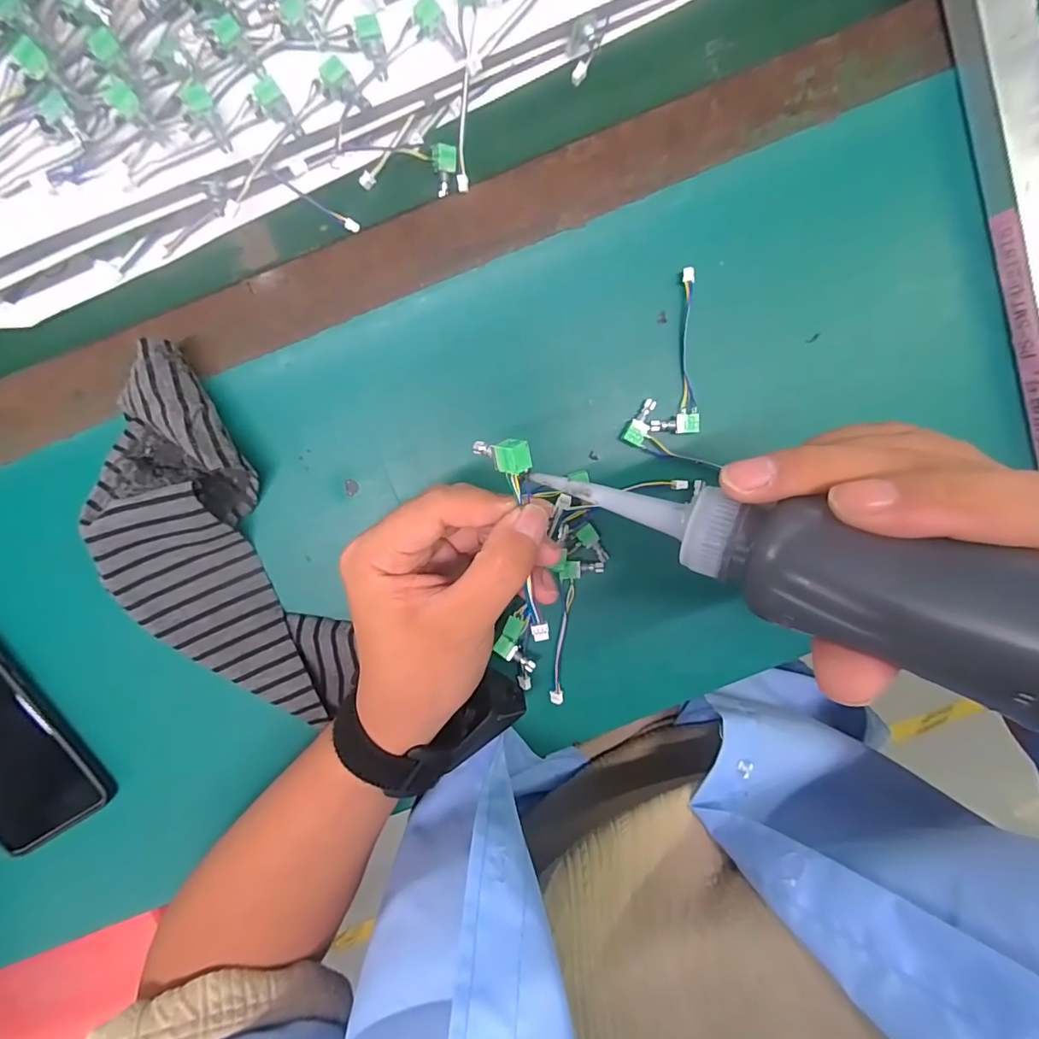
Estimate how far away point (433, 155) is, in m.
0.296
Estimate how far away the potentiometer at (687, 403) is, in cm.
30.5
